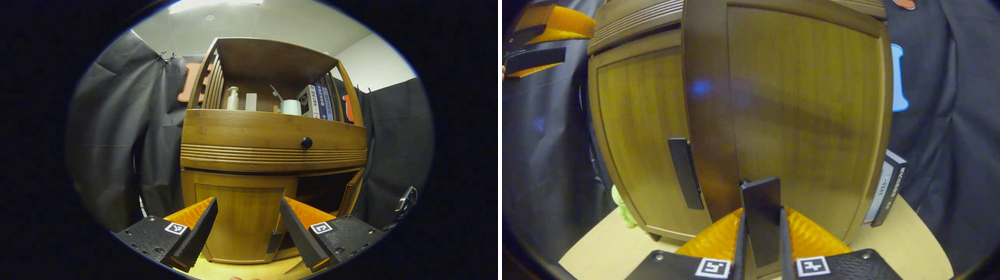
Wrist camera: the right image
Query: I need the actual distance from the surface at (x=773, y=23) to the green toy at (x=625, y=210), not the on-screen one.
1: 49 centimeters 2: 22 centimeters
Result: 1: 49 centimeters
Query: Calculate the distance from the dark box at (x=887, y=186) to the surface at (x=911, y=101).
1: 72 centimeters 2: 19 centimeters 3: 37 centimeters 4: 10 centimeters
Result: 3: 37 centimeters
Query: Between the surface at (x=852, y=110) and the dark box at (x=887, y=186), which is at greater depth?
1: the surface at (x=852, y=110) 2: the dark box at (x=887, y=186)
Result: 2: the dark box at (x=887, y=186)
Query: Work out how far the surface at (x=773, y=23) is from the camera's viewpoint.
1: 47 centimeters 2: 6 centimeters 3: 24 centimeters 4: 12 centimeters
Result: 4: 12 centimeters
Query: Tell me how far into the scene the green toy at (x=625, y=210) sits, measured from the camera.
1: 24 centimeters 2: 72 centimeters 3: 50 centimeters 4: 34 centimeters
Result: 4: 34 centimeters
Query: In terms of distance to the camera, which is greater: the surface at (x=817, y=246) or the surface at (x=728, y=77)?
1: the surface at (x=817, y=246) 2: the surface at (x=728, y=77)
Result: 2: the surface at (x=728, y=77)
